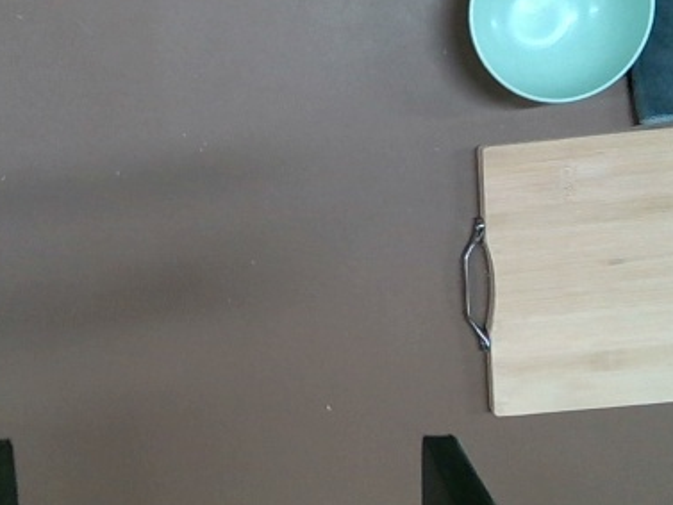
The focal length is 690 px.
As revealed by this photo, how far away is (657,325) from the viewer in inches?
24.12

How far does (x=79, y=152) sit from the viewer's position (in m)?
0.55

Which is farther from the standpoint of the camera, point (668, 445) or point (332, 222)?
point (668, 445)

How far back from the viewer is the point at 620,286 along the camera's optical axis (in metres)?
0.60

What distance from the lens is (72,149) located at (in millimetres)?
552

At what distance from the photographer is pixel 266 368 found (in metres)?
0.61

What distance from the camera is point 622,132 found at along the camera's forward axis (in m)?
0.57

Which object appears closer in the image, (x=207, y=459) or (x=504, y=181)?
(x=504, y=181)

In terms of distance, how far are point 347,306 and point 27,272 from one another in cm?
27.7

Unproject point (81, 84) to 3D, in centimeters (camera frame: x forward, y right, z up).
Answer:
(54.0, -20.9, 13.7)

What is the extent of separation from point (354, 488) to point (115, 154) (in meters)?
0.36

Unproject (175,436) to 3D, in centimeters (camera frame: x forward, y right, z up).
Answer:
(62.1, -14.5, -16.4)

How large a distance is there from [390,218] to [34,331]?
323mm

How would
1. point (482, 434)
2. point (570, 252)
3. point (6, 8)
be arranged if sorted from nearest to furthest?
1. point (6, 8)
2. point (570, 252)
3. point (482, 434)

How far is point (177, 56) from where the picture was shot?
540 mm

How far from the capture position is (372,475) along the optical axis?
2.107 ft

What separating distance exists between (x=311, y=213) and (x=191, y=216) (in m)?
0.10

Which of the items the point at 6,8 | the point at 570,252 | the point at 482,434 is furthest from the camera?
the point at 482,434

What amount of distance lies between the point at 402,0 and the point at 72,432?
0.47 metres

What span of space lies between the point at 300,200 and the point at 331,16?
0.15 meters

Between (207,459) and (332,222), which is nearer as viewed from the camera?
(332,222)

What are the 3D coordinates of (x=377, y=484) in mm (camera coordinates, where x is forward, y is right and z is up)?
(645, 35, -207)

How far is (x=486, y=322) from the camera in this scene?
1.994 feet
